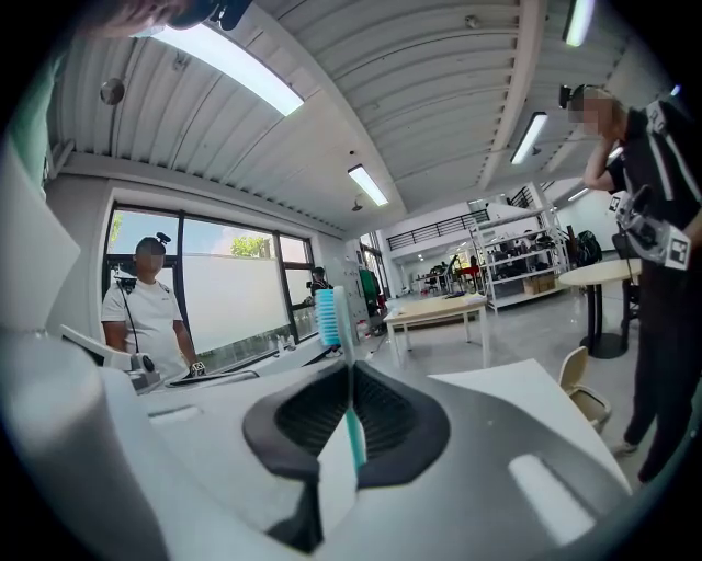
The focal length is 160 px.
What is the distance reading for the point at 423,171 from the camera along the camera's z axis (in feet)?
8.040

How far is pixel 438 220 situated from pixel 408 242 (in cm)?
118.3

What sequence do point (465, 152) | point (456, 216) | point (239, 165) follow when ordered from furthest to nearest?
point (456, 216) → point (465, 152) → point (239, 165)

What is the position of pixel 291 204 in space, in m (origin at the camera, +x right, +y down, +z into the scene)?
(-1.136, -1.383, 2.763)

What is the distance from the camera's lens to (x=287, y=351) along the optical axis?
2498 millimetres

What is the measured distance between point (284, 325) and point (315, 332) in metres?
0.772

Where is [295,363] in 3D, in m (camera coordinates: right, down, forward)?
(-0.941, 1.345, 2.451)

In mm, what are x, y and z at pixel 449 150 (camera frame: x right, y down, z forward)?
(1483, -2023, 1987)

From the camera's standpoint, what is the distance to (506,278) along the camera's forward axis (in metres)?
2.620

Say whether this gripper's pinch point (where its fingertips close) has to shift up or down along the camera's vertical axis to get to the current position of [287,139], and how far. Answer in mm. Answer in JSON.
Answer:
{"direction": "up", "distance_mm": 1612}

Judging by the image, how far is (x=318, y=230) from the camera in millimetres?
3727

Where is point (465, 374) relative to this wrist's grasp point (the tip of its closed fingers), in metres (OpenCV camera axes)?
(0.374, 0.256, 0.337)

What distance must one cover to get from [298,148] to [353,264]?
2.743 meters

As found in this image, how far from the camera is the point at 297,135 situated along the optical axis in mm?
1423

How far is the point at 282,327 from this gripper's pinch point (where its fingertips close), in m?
3.070

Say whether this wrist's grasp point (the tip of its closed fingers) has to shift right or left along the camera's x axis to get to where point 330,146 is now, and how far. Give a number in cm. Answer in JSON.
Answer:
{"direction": "left", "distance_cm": 27.5}

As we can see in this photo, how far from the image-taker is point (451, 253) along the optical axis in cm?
493.1

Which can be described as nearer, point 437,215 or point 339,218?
point 339,218

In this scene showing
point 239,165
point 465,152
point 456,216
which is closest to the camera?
point 239,165

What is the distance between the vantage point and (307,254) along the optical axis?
3.719 m

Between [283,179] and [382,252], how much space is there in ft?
13.215

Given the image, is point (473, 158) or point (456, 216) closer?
point (473, 158)

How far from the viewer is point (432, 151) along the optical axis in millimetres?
2013

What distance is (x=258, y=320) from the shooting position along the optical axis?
2.404m

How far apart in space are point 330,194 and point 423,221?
11.323 ft

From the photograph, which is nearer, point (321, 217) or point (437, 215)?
point (321, 217)

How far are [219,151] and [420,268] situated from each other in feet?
18.526
